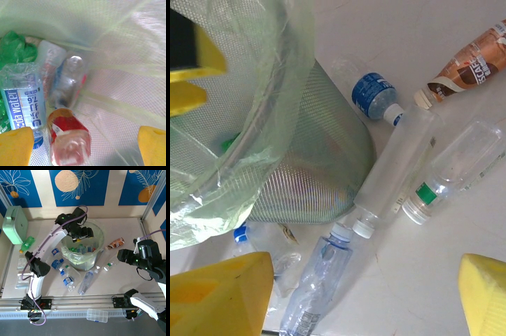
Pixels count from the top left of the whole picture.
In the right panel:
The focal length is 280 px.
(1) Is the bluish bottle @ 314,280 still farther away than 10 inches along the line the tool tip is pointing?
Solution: no
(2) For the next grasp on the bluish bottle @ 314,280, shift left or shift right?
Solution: left
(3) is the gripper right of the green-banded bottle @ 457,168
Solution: no
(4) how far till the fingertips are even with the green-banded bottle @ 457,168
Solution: around 250 millimetres
